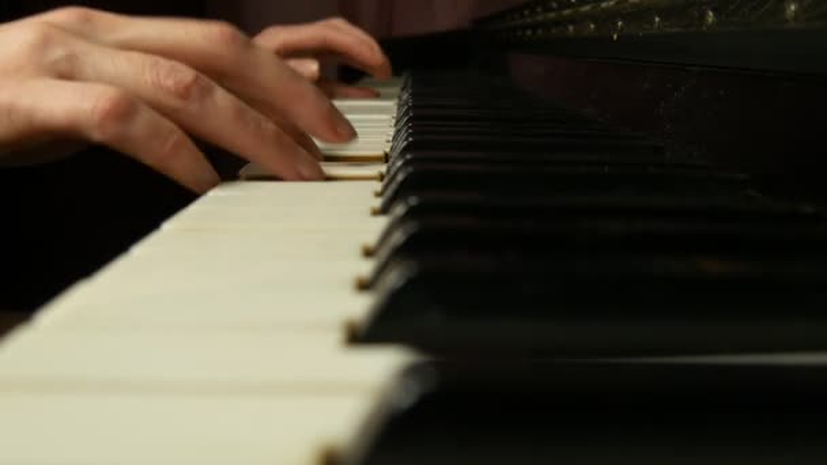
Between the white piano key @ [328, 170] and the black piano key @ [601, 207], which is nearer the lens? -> Pretty sure it's the black piano key.
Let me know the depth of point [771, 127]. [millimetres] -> Estimated at 364 mm.
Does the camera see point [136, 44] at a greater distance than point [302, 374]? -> Yep.
